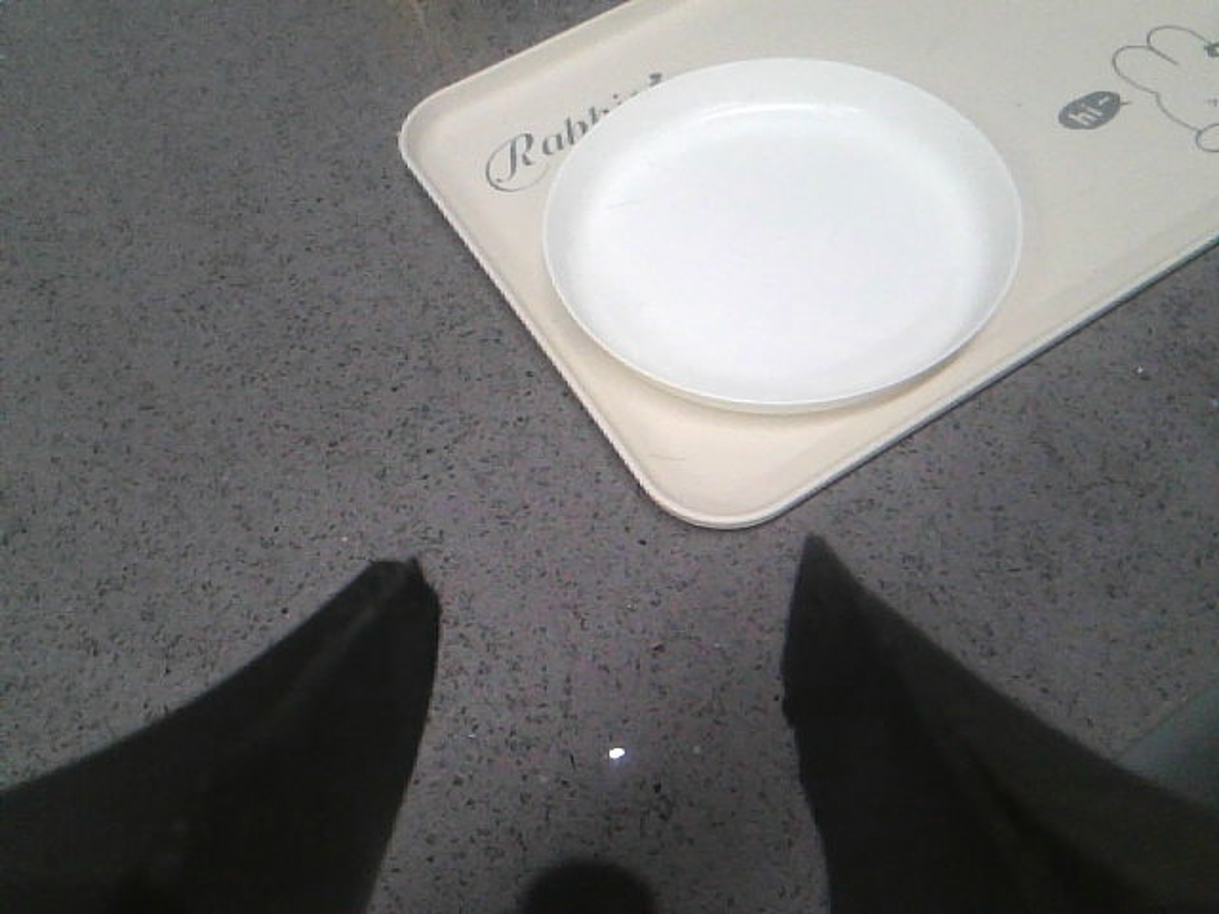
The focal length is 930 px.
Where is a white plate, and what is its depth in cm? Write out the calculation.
Location: (781, 237)
Edges: (543, 235), (1019, 235)
Span in pixels = 1019 − 543 = 476 px
Actual span ≈ 18.2 cm
Depth = focal length × actual span ÷ span in pixels = 930 × 18.2 ÷ 476 = 35.6 cm
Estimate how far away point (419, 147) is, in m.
0.43
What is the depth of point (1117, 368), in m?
0.33
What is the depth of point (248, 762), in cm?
7.4
